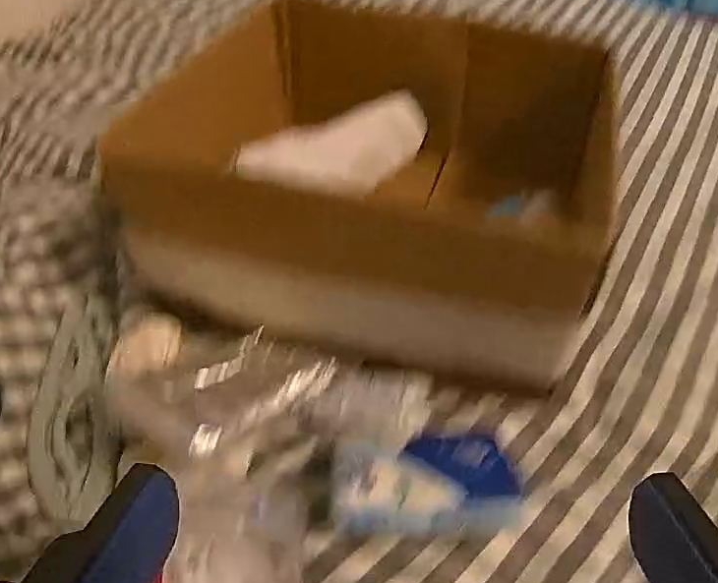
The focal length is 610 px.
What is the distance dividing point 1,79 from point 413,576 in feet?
1.80

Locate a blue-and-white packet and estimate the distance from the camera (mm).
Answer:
(436, 480), 216 mm

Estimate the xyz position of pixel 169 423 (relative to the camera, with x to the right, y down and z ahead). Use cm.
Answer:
(-6.9, 4.7, 21.0)

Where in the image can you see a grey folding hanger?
[71,410]

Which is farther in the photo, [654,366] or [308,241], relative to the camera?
[654,366]

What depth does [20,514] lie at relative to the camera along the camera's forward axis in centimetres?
23.8

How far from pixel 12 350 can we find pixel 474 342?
0.23 metres

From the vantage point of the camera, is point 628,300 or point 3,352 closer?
point 3,352

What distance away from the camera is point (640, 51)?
1.573 feet

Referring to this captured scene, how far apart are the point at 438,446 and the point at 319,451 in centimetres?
5.4

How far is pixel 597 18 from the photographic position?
0.53 metres

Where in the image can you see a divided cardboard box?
(366, 235)

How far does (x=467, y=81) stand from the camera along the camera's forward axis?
0.36m

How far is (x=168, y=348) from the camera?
272 millimetres

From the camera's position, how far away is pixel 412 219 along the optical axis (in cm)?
21.1

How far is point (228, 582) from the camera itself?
0.17 meters

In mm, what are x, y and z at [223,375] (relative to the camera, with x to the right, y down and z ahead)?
(-55, 33, 239)

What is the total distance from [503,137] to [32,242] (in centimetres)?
30.0

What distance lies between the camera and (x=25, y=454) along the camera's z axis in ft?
0.85

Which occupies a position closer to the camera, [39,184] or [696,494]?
[696,494]
